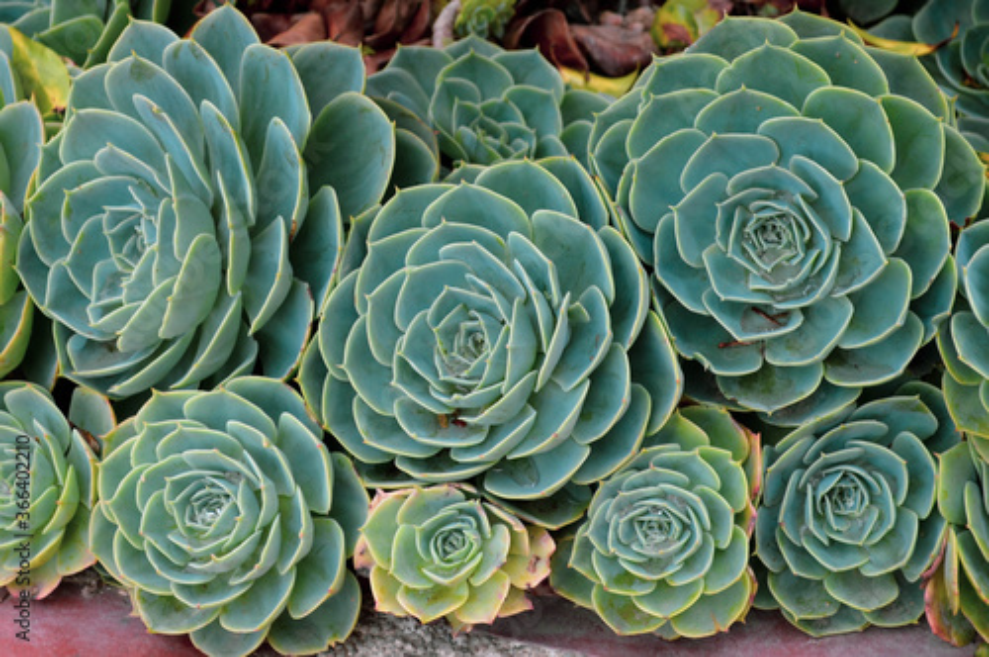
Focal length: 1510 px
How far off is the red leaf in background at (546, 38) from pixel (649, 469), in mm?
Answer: 260 mm
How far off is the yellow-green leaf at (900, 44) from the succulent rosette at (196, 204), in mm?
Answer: 341 mm
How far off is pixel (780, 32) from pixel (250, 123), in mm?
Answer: 201 mm
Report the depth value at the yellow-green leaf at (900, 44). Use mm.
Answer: 693 mm
